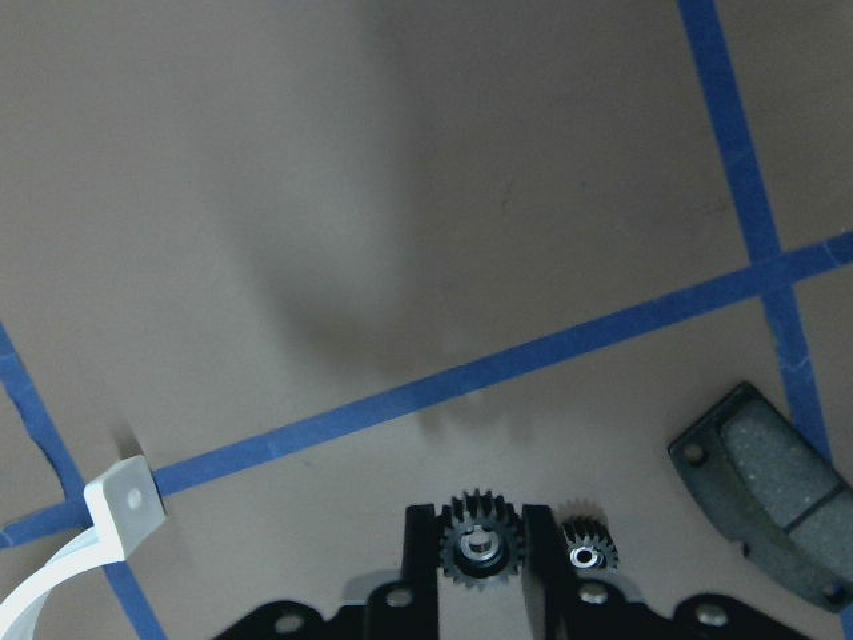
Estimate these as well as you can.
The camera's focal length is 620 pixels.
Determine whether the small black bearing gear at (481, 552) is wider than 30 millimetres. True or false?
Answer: False.
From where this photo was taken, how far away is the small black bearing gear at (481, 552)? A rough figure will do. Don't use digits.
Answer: One hundred forty-six millimetres.
